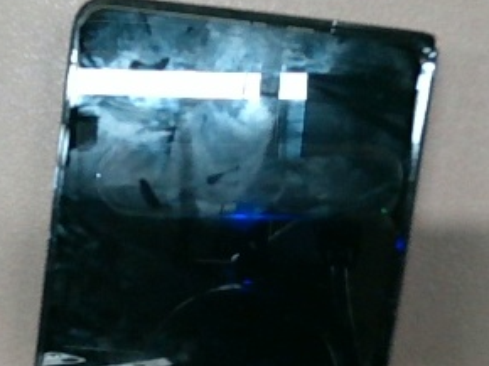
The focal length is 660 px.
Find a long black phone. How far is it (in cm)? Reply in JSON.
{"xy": [228, 306], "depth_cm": 13.0}
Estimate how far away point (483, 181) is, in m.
0.136
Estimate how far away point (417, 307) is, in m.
0.139
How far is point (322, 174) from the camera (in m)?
0.128
